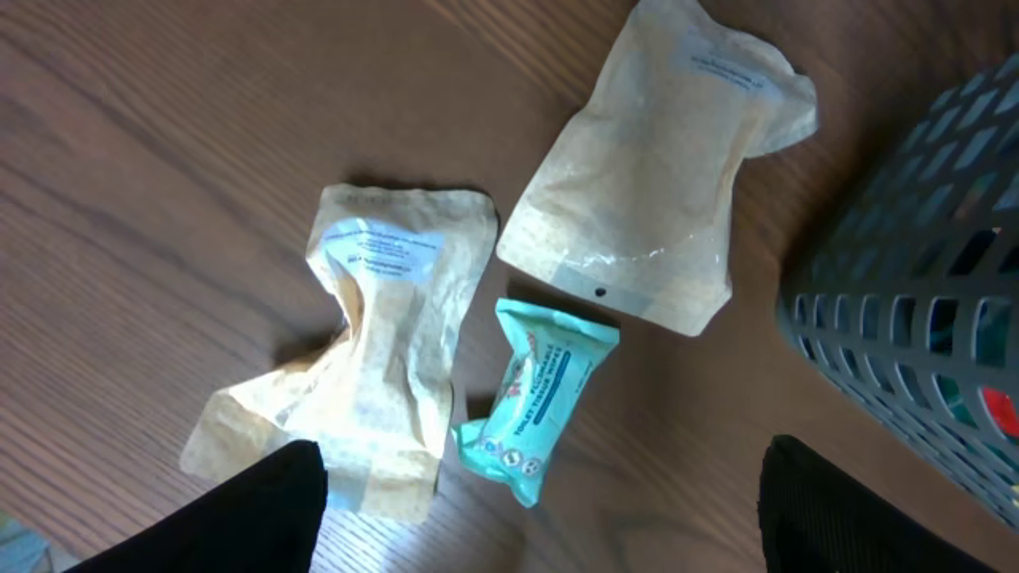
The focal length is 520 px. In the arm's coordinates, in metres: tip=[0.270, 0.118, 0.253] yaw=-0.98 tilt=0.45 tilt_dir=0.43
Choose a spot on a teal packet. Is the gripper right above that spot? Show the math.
Teal packet: pixel (561, 344)
Spot straight below the gripper: (482, 332)
Gap right in the picture ≈ 0.048 m
Gap up in the picture ≈ -0.003 m
Picture right, in the arm's axes = (cos(yaw), sin(yaw)) = (cos(-0.98), sin(-0.98)) = (0.557, -0.830)
Picture up, in the arm's axes = (-sin(yaw), cos(yaw)) = (0.830, 0.557)
Move = gap right * picture right + gap up * picture up = 0.048 * (0.557, -0.830) + (-0.003) * (0.830, 0.557) = (0.024, -0.042) m
New position = tip + move = (0.270, 0.118) + (0.024, -0.042) = (0.294, 0.076) m
Length of the move = sqrt(0.024^2 + (-0.042)^2) = 0.048 m
Lined up (within 0.02 m)? 0.048 >= 0.02, so no
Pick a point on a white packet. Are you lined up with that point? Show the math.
White packet: pixel (702, 102)
Spot straight below the gripper: (482, 332)
Gap right in the picture ≈ 0.133 m
Gap up in the picture ≈ 0.147 m
Picture right, in the arm's axes = (cos(yaw), sin(yaw)) = (cos(-0.98), sin(-0.98)) = (0.557, -0.830)
Picture up, in the arm's axes = (-sin(yaw), cos(yaw)) = (0.830, 0.557)
Move = gap right * picture right + gap up * picture up = 0.133 * (0.557, -0.830) + 0.147 * (0.830, 0.557) = (0.196, -0.029) m
New position = tip + move = (0.270, 0.118) + (0.196, -0.029) = (0.466, 0.089) m
Length of the move = sqrt(0.196^2 + (-0.029)^2) = 0.198 m
Lined up (within 0.02 m)? 0.198 >= 0.02, so no
